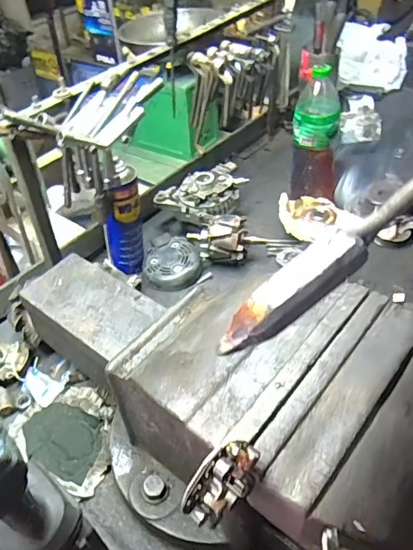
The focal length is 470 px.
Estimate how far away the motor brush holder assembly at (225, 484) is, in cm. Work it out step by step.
Edge pixels: (253, 447), (191, 517)
True size ≈ 5.8 cm
Apparent size = √((253 − 191)² + (517 − 447)²) = 94 px
Depth = focal length × true size / apparent size = 470 × 5.8 / 94 = 29.0 cm
